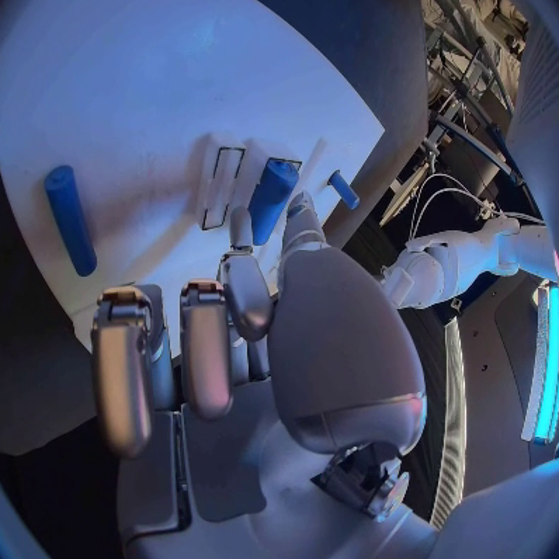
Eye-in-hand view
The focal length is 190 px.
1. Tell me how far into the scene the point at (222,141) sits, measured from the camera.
Depth: 0.094 m.
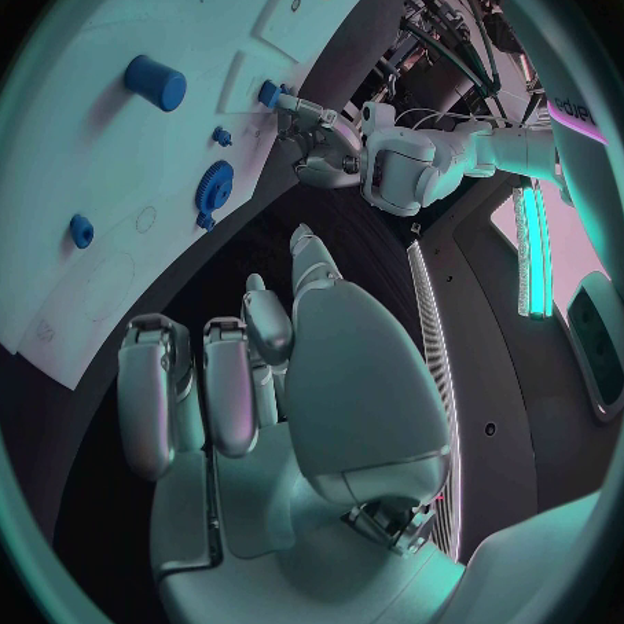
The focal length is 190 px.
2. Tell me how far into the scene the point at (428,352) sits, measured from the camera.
Depth: 1.693 m.
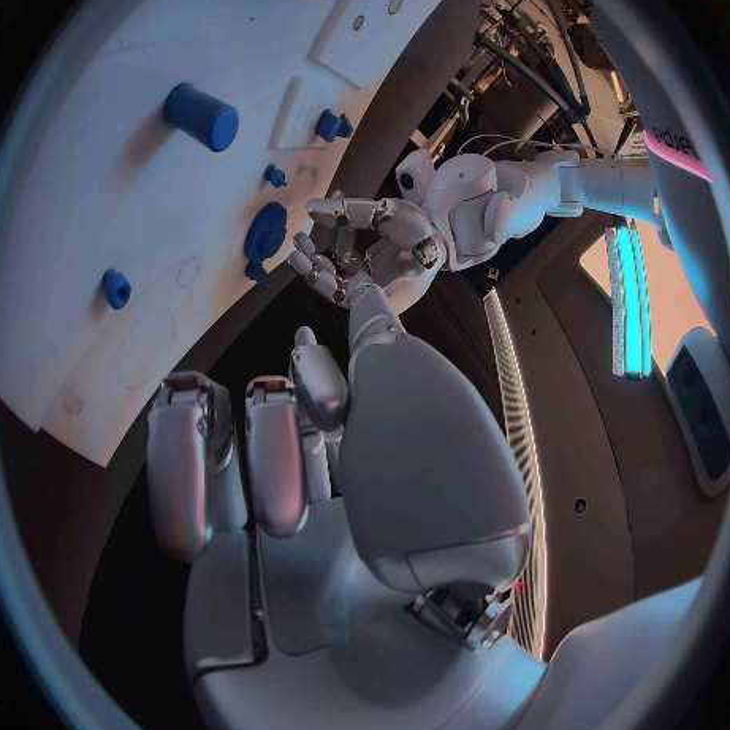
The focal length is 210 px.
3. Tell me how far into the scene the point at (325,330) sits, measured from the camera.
Depth: 0.778 m.
